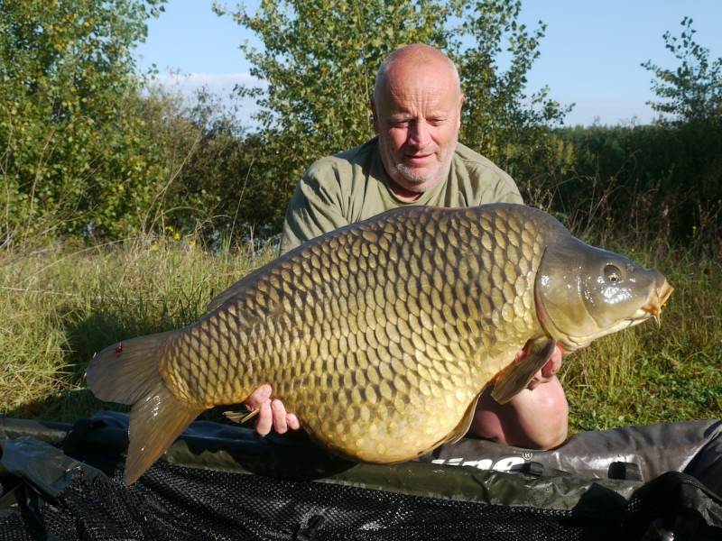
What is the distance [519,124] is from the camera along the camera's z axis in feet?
23.0

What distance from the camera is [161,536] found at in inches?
66.8

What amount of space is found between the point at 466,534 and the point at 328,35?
4375 mm

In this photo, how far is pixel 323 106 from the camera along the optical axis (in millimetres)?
5523

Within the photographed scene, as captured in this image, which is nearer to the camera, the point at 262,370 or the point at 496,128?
the point at 262,370

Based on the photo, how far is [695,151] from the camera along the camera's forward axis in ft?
24.9

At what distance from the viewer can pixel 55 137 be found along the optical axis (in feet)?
19.3

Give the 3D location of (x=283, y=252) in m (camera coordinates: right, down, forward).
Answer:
(-0.22, -0.05, 2.24)

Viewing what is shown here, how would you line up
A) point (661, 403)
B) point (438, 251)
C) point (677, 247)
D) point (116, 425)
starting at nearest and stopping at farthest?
point (438, 251) < point (116, 425) < point (661, 403) < point (677, 247)

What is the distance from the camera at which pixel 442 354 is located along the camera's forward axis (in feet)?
4.80

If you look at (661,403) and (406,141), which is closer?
(406,141)

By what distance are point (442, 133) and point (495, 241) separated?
0.83 m

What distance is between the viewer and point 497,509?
169 centimetres

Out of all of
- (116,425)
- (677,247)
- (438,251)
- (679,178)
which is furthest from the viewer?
(679,178)

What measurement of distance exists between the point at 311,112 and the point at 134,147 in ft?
5.91

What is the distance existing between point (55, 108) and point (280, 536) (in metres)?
5.51

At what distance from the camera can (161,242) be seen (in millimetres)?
3896

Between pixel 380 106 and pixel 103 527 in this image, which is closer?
pixel 103 527

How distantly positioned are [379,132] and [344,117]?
10.3ft

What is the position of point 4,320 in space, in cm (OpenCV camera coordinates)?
(-134, 19, 298)

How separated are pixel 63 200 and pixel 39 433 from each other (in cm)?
459

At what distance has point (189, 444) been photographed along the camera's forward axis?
185cm

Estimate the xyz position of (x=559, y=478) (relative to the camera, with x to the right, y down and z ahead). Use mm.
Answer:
(429, 451, 1708)
